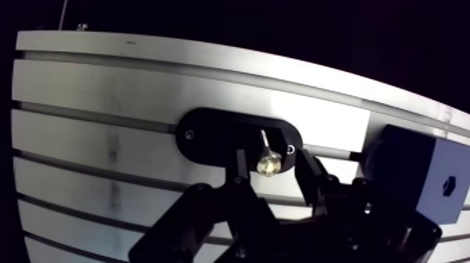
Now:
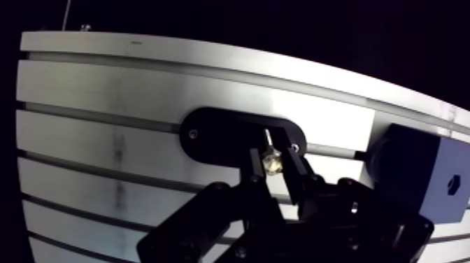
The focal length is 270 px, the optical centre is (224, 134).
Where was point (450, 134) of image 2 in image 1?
[446, 136]
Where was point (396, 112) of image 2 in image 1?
[393, 114]
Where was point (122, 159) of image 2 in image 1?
[116, 159]
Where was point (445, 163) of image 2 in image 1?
[440, 164]
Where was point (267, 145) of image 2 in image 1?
[263, 146]
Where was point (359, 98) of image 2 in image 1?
[355, 99]
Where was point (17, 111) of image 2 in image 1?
[13, 110]
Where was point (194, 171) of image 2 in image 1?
[189, 171]
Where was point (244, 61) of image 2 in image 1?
[239, 62]
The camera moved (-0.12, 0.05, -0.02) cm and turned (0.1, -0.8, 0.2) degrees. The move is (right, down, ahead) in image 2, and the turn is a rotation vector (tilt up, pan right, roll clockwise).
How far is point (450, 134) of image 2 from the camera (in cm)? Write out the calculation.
In image 1: (446, 136)
Lens distortion: too large to triangulate
Estimated depth ≈ 22.9 cm
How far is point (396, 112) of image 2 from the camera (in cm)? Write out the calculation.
In image 1: (393, 114)
Lens distortion: too large to triangulate
Estimated depth ≈ 22.7 cm
